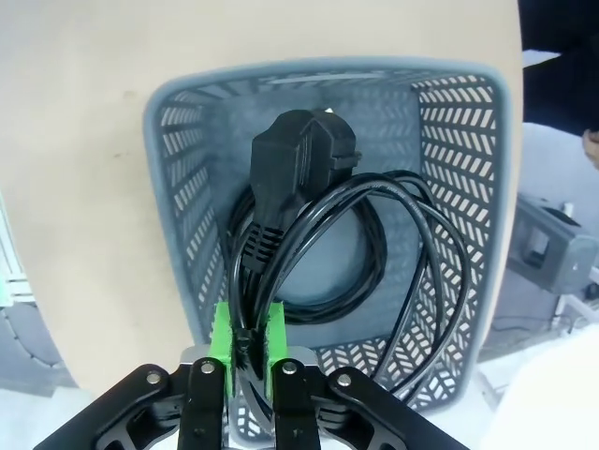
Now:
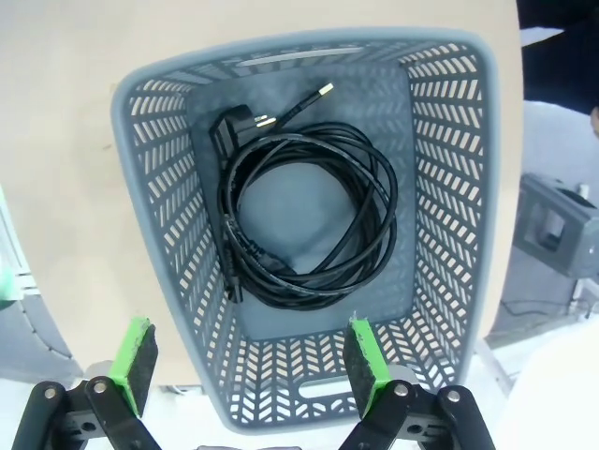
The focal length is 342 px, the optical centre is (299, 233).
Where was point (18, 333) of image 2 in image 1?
[0, 338]
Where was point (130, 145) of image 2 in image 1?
[160, 156]
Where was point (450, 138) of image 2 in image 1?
[460, 162]
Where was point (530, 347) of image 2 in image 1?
[513, 362]
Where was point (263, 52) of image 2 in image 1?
[299, 72]
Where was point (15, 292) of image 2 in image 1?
[4, 299]
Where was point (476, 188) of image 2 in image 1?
[485, 211]
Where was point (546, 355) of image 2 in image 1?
[534, 368]
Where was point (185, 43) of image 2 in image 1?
[204, 55]
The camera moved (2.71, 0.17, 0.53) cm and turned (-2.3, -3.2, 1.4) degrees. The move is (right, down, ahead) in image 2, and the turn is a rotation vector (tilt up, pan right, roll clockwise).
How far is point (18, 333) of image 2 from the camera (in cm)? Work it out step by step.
In image 1: (0, 338)
Lens distortion: too large to triangulate
Estimated depth ≈ 148.0 cm
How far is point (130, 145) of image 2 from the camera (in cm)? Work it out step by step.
In image 1: (160, 156)
Lens distortion: too large to triangulate
Estimated depth ≈ 17.1 cm
